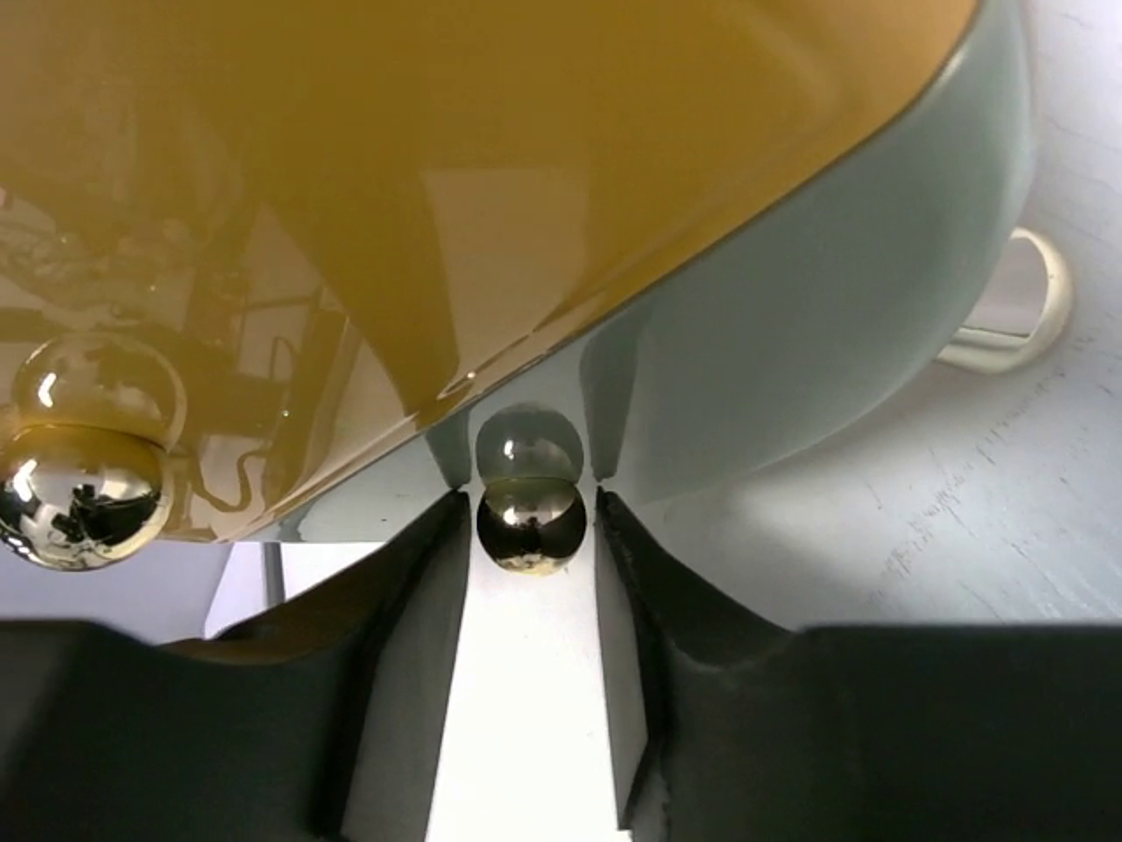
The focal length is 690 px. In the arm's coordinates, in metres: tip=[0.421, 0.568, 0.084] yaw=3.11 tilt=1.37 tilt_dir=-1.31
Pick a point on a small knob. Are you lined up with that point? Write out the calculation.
Small knob: pixel (532, 500)
Going straight down, the gripper lands at: (532, 507)
Gap right in the image ≈ 0.014 m
Gap up in the image ≈ -0.003 m
Image right, in the arm's axes = (cos(yaw), sin(yaw)) = (cos(3.11), sin(3.11)) = (-1.000, 0.032)
Image up, in the arm's axes = (-sin(yaw), cos(yaw)) = (-0.032, -1.000)
Move = gap right × image right + gap up × image up = 0.014 × (-1.000, 0.032) + (-0.003) × (-0.032, -1.000) = (-0.014, 0.003) m
Goal = tip + move = (0.421, 0.568) + (-0.014, 0.003) = (0.407, 0.571) m
Distance to move = √((-0.014)² + 0.003²) = 0.014 m
Lined up (within 0.02 m)? 0.014 < 0.02, so yes
